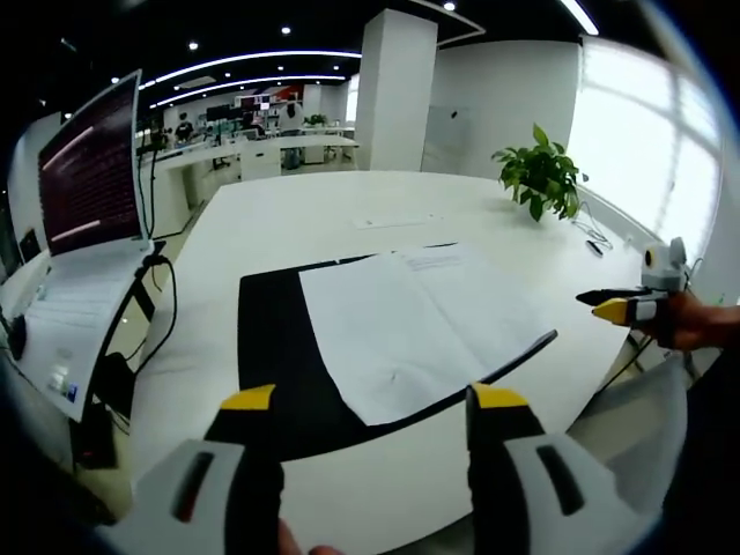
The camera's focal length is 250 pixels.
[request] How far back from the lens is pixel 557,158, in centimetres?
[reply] 65.7 centimetres
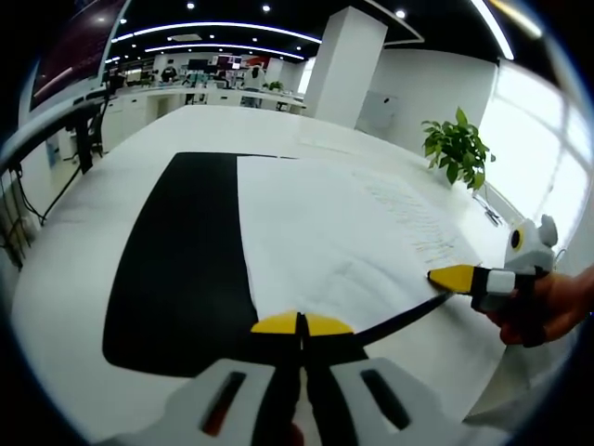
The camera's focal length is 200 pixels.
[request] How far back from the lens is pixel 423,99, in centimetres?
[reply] 202.6 centimetres
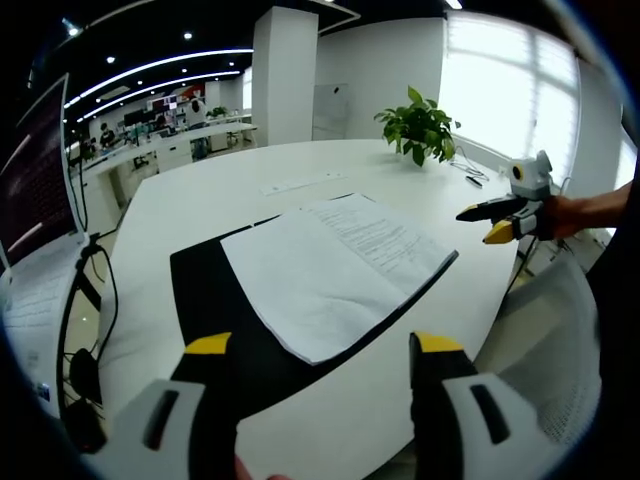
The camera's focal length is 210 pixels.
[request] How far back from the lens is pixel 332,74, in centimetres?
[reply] 270.1 centimetres
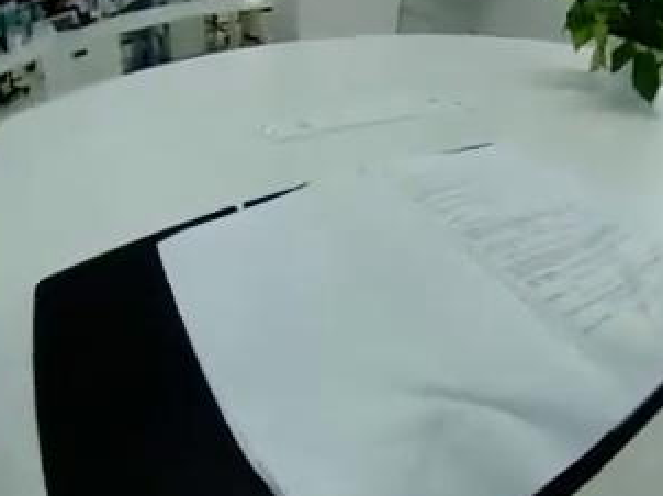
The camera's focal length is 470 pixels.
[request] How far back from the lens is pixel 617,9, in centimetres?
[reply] 65.8 centimetres
